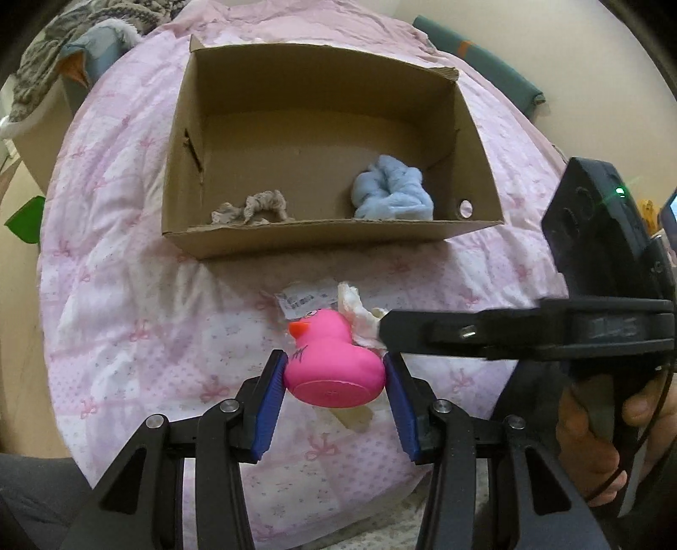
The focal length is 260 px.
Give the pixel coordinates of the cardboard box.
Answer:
(295, 238)

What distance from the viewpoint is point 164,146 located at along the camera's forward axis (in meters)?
0.244

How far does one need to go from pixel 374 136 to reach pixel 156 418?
336 millimetres

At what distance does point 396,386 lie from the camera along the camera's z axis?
0.090 m

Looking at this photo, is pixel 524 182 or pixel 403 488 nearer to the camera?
pixel 403 488

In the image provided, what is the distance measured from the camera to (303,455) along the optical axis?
0.533 ft

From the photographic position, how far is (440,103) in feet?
0.787

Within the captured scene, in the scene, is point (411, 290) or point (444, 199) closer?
point (411, 290)

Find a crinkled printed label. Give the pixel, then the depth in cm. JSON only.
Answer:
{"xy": [306, 298], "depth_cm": 20.3}

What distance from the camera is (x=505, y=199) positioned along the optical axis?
1.199 ft

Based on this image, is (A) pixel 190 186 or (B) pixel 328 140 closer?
(A) pixel 190 186

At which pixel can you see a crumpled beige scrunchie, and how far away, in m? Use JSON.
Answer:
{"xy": [253, 207], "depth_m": 0.228}

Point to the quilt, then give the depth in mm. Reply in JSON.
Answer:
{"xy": [140, 305], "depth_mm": 179}

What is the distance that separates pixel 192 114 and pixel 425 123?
27.5cm

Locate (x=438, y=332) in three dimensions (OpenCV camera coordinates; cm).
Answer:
(3.8, 1.7, 9.1)

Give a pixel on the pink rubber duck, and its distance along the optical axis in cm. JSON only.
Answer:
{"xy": [332, 363], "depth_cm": 9.6}

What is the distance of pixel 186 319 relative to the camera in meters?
0.188

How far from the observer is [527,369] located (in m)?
0.212

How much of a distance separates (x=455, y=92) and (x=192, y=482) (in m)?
0.451

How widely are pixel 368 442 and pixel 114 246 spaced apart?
0.287 metres

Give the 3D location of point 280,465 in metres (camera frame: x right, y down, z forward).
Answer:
(-0.040, 0.129, 0.155)

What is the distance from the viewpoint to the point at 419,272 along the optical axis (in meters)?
0.259
